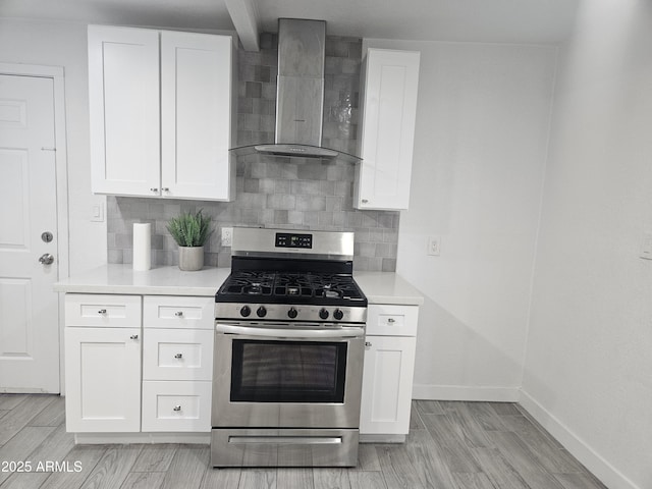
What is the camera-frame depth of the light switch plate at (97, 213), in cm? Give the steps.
Edge pixels: (97, 202), (97, 222)
Physical size across the line of sight ≈ 13.9 cm
Size in pixels = 222 − 202 = 20 px
Focal length ≈ 410 px
Depth = focal length × physical size ÷ size in pixels = 410 × 13.9 ÷ 20 = 284.9 cm
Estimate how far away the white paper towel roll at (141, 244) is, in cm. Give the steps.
Edge pixels: (142, 222), (141, 271)
Physical size across the line of sight ≈ 30.7 cm
Size in pixels = √((142 − 141)² + (271 − 222)²) = 49 px
Depth = focal length × physical size ÷ size in pixels = 410 × 30.7 ÷ 49 = 256.9 cm
